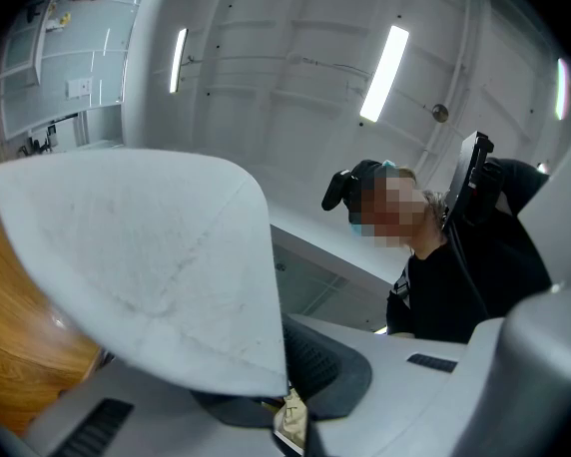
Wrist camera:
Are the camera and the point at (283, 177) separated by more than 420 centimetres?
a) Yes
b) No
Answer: b
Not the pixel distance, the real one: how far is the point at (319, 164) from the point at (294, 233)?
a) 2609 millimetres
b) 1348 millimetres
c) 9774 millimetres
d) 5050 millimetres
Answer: b
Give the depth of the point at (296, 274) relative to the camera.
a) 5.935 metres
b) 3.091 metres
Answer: b
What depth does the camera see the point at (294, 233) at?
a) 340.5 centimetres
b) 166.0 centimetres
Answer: b
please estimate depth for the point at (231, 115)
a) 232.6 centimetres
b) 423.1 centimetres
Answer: a
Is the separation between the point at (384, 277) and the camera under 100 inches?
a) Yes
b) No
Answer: a
